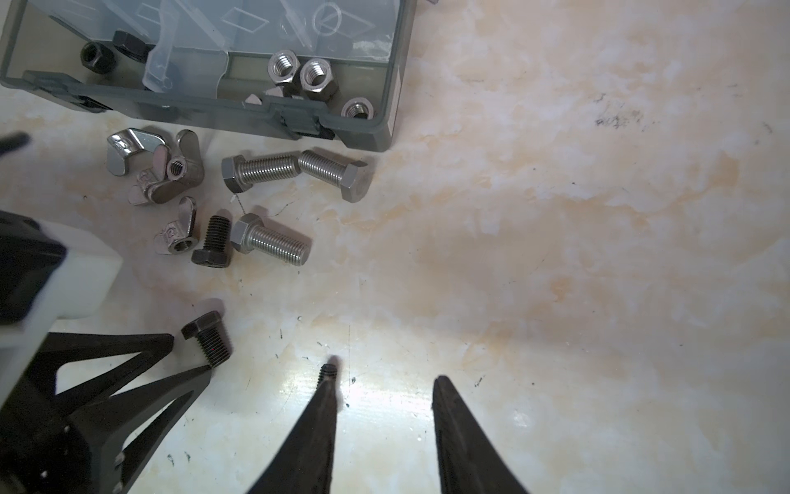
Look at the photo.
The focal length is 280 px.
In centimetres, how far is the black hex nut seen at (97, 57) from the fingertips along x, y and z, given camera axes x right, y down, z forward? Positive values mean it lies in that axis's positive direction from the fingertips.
[-24.9, -19.7, 14.1]
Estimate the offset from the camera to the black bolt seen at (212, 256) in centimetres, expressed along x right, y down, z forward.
[-12.4, 1.0, 19.6]
